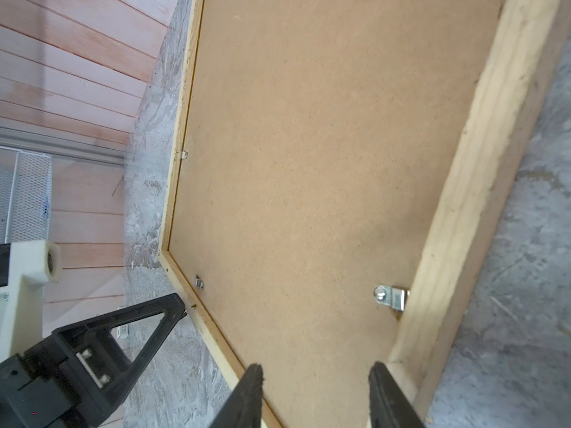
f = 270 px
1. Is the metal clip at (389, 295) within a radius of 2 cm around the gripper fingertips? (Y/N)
N
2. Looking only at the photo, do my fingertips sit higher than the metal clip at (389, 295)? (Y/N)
N
